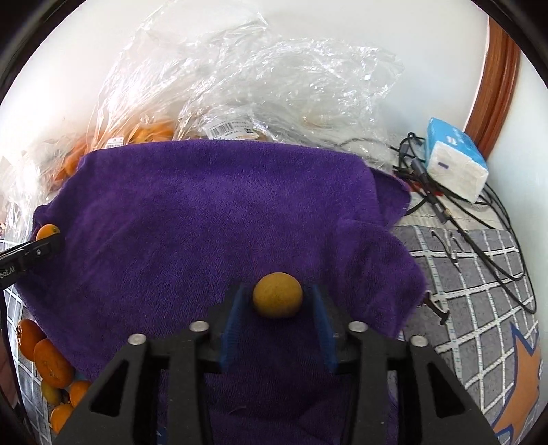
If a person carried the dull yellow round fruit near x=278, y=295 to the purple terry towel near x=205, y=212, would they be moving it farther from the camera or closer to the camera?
farther
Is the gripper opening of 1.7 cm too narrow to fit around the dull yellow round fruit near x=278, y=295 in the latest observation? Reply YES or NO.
YES
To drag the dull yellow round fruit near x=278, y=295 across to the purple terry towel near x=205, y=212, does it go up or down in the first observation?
up
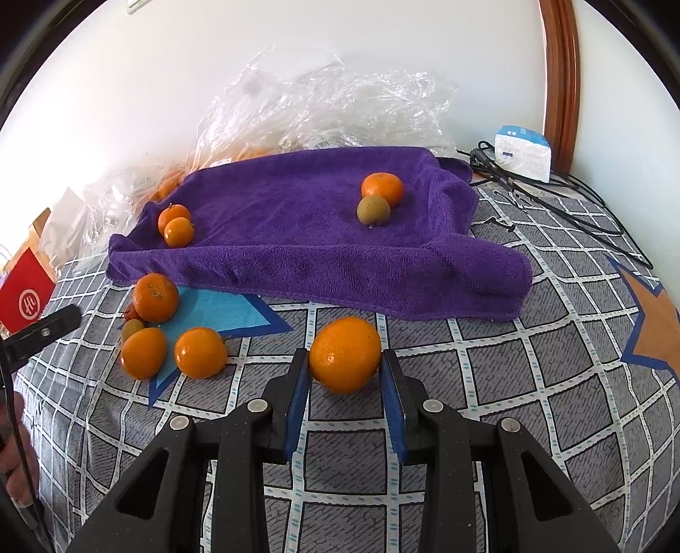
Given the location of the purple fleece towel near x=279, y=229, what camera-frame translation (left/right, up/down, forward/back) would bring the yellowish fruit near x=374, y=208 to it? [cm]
left: 8.3 cm; down: 1.1 cm; forward: 2.7 cm
